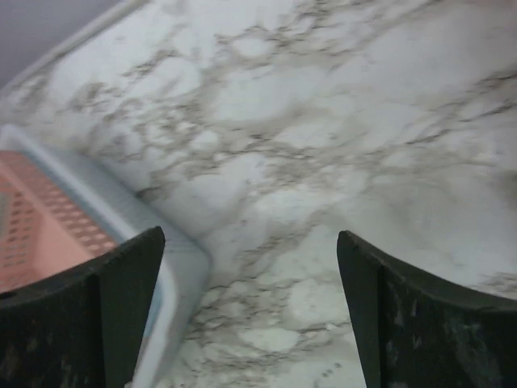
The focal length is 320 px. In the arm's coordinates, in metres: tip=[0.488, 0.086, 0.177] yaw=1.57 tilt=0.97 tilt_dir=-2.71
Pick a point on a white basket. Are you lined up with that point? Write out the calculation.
White basket: pixel (114, 206)
Going straight down, the gripper lands at: (347, 213)
Error right in the picture ≈ -0.213 m
Error up in the picture ≈ 0.007 m
Picture right, in the arm's axes = (cos(yaw), sin(yaw)) = (cos(1.57), sin(1.57)) = (0.001, 1.000)
Picture up, in the arm's axes = (-sin(yaw), cos(yaw)) = (-1.000, 0.001)
Move = error right × picture right + error up × picture up = -0.213 × (0.001, 1.000) + 0.007 × (-1.000, 0.001) = (-0.007, -0.213) m
Goal = tip + move = (0.488, 0.086) + (-0.007, -0.213) = (0.481, -0.127) m
Length of the move = √((-0.007)² + (-0.213)²) = 0.213 m
Lined up (within 0.02 m)? 0.213 ≥ 0.02, so no
